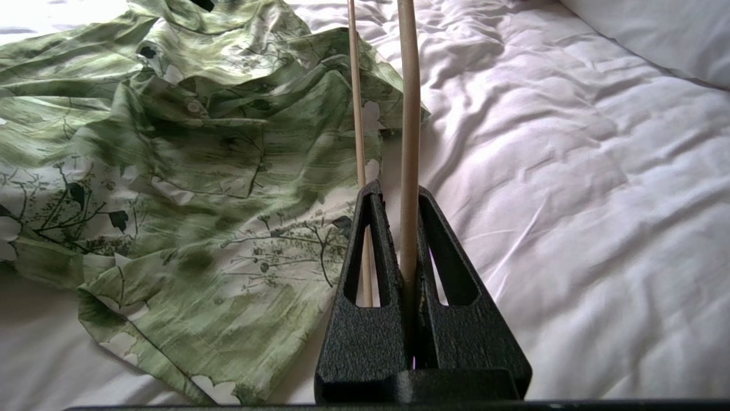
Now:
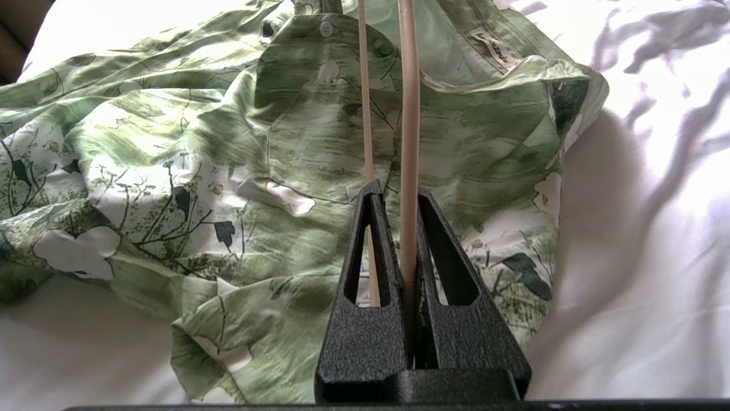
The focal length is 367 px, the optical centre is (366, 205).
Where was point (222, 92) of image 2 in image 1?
[105, 102]
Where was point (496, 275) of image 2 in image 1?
[327, 231]
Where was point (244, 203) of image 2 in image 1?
[135, 195]
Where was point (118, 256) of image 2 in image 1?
[21, 240]
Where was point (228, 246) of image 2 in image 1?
[122, 230]
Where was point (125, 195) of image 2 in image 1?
[22, 190]
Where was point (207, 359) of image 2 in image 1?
[111, 315]
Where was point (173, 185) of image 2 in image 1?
[67, 181]
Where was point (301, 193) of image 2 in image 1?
[183, 188]
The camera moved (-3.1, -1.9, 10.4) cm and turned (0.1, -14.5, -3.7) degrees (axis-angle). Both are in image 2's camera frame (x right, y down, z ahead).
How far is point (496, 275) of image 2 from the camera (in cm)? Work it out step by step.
Match in image 1: (327, 231)
Lens distortion: small
Corrected for the turn = (327, 231) rotated by (-0.1, 14.5, 3.7) degrees = (419, 232)
Disparity in x = 419 − 496 = -77 px
Pixels from centre = 419 − 366 = 53 px
Depth = (focal length × move right − pixels from centre × move ahead) ÷ disparity = (367 × (-3.1) − 53 × 10.4) ÷ (-77) = (-1137.7 − 551.2) ÷ (-77) = -1688.9 ÷ (-77) = 21.9 cm
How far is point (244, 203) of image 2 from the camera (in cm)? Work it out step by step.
Match in image 1: (135, 195)
Lens distortion: small
Corrected for the turn = (135, 195) rotated by (-0.1, 14.5, 3.7) degrees = (250, 186)
Disparity in y = 186 − 203 = -17 px
Pixels from centre = 186 − 205 = -19 px
Depth = (focal length × move down − pixels from centre × move ahead) ÷ disparity = (367 × (-1.9) − (-19) × 10.4) ÷ (-17) = (-697.3 − (-197.6)) ÷ (-17) = -499.7 ÷ (-17) = 29.4 cm
